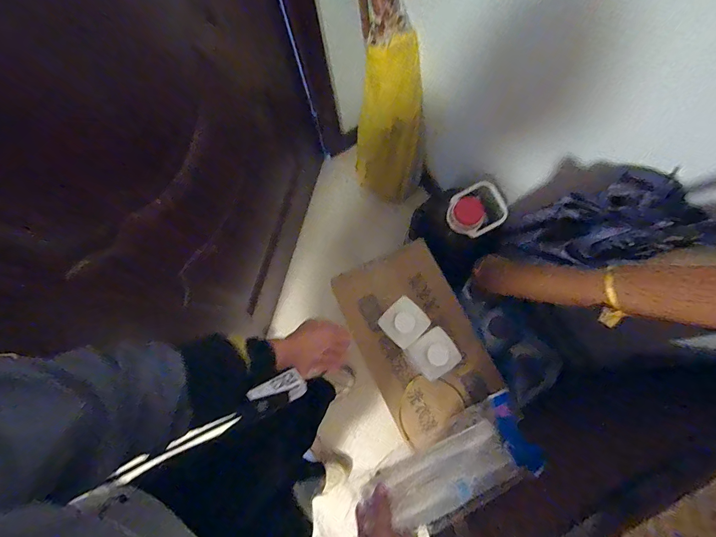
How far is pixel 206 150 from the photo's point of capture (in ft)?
2.45

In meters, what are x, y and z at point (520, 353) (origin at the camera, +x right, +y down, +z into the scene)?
(0.432, 0.225, 0.930)

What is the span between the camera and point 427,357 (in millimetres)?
621

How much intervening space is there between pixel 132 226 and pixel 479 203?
0.70m

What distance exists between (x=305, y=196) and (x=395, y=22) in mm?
644

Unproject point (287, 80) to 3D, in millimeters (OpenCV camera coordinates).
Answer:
(-184, -494, 913)

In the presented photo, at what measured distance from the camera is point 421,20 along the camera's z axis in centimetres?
88.6

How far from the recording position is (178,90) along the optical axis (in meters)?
0.61

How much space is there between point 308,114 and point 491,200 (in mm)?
608

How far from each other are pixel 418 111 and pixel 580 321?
2.425 ft

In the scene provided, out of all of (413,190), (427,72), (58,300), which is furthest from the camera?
(413,190)

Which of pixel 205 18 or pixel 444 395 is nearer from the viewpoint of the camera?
pixel 205 18

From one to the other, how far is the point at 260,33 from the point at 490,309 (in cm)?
88.4

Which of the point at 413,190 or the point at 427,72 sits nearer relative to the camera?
the point at 427,72

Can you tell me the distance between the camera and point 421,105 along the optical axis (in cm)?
104.8

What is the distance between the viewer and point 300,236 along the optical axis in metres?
1.32

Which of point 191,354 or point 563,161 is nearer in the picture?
point 191,354

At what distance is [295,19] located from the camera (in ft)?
2.65

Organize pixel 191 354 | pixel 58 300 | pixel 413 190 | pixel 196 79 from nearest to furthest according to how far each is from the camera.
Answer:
pixel 58 300 → pixel 191 354 → pixel 196 79 → pixel 413 190

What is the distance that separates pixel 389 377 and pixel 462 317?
0.23 m

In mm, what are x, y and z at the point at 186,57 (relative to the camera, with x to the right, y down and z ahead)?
(-310, -383, 629)

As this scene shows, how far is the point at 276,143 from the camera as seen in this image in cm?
102.9

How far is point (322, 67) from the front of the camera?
974mm
